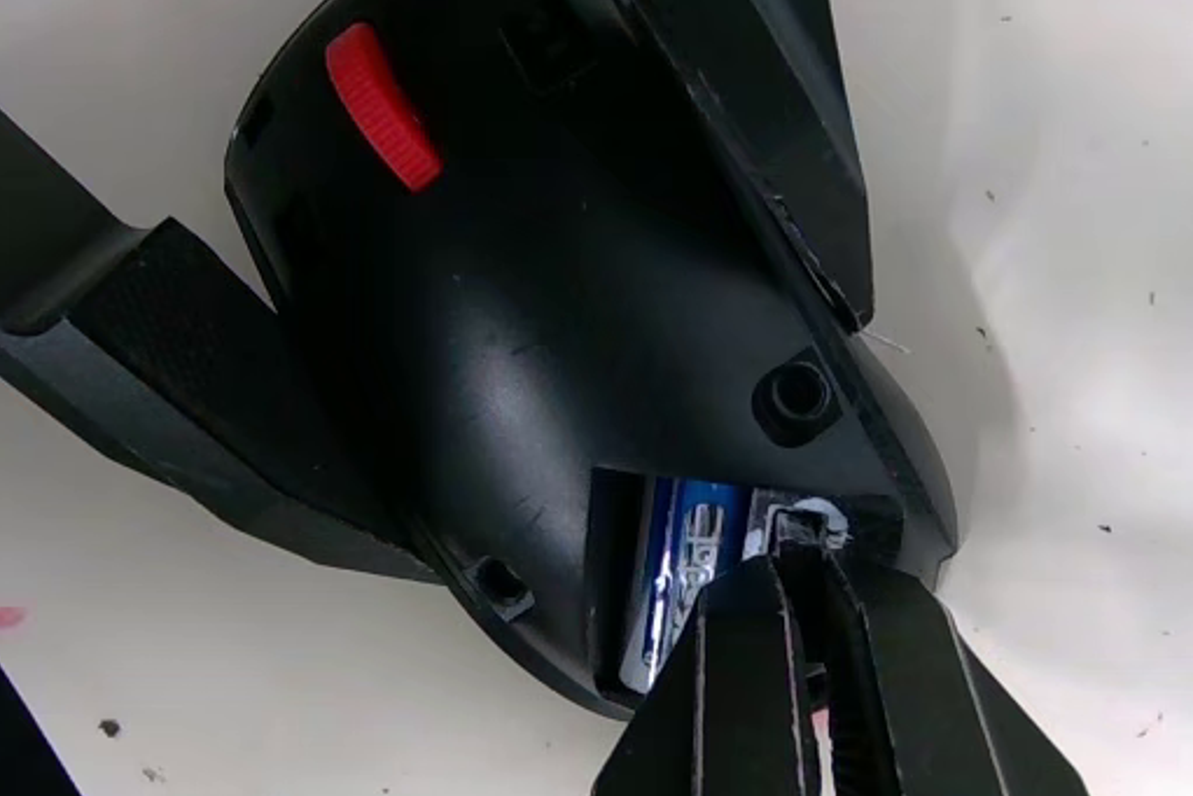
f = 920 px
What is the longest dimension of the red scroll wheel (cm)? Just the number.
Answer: 2
